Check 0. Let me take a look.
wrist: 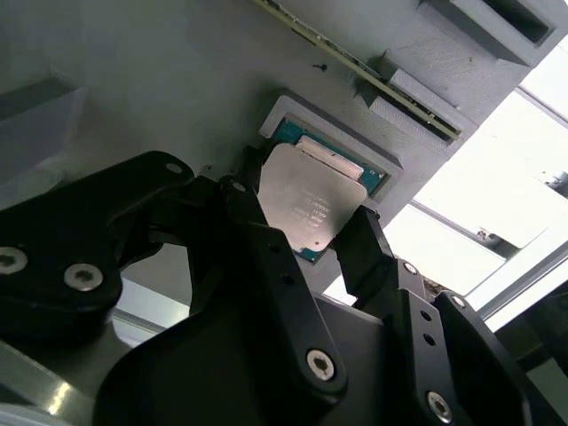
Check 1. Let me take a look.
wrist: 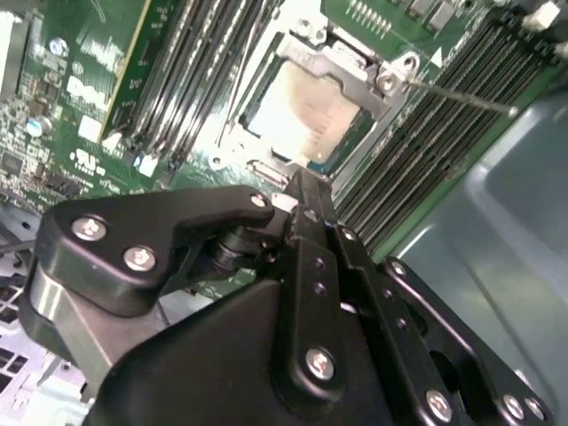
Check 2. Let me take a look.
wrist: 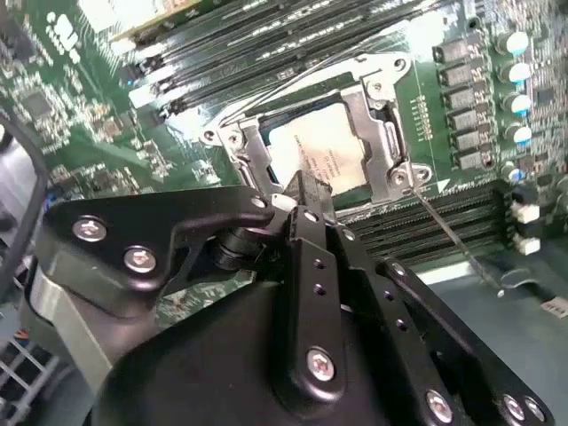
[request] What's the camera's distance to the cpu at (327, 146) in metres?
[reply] The depth of the cpu at (327, 146) is 0.169 metres.
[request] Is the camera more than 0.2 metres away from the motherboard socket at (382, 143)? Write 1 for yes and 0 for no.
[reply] 0
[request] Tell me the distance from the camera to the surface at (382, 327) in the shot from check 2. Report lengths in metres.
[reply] The camera is separated from the surface at (382, 327) in the shot from check 2 by 0.084 metres.
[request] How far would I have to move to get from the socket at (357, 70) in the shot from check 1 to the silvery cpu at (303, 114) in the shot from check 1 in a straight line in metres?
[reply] The distance from the socket at (357, 70) in the shot from check 1 to the silvery cpu at (303, 114) in the shot from check 1 is 0.032 metres.
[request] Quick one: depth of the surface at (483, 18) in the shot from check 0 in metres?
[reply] The surface at (483, 18) in the shot from check 0 has a depth from the camera of 0.100 metres.
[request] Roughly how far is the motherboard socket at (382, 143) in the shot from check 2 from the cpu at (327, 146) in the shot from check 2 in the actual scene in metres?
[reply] From the motherboard socket at (382, 143) in the shot from check 2 to the cpu at (327, 146) in the shot from check 2 it is 0.027 metres.
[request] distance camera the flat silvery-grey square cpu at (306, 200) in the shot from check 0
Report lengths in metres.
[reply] The flat silvery-grey square cpu at (306, 200) in the shot from check 0 has a depth from the camera of 0.146 metres.
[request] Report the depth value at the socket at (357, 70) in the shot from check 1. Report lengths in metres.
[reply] Looking through the camera, the socket at (357, 70) in the shot from check 1 is about 0.164 metres away.
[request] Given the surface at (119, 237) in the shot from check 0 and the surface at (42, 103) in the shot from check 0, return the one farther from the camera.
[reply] Of the two, the surface at (119, 237) in the shot from check 0 and the surface at (42, 103) in the shot from check 0, the farther is the surface at (42, 103) in the shot from check 0.
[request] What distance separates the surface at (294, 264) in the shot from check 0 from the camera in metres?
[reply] The estimated depth of the surface at (294, 264) in the shot from check 0 from the camera is 0.088 metres.
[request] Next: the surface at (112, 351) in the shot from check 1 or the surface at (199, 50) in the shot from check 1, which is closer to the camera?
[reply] Comparing the surface at (112, 351) in the shot from check 1 and the surface at (199, 50) in the shot from check 1, the smaller distance from the camera belongs to the surface at (112, 351) in the shot from check 1.
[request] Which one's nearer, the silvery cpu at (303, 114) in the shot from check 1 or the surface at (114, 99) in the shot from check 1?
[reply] Looking at the silvery cpu at (303, 114) in the shot from check 1 and the surface at (114, 99) in the shot from check 1, what sits nearer the lens is the surface at (114, 99) in the shot from check 1.
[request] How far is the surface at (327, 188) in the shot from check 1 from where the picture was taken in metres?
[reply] Looking through the camera, the surface at (327, 188) in the shot from check 1 is about 0.164 metres away.
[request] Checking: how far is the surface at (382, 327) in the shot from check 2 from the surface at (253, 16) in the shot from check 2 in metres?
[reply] As the crow flies, the surface at (382, 327) in the shot from check 2 to the surface at (253, 16) in the shot from check 2 is 0.132 metres.
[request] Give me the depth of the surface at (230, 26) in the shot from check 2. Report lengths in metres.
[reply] The picture puts the surface at (230, 26) in the shot from check 2 at a depth of 0.149 metres.
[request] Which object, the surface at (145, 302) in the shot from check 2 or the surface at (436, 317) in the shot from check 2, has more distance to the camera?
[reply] When the surface at (145, 302) in the shot from check 2 and the surface at (436, 317) in the shot from check 2 are compared by camera distance, the farther is the surface at (436, 317) in the shot from check 2.
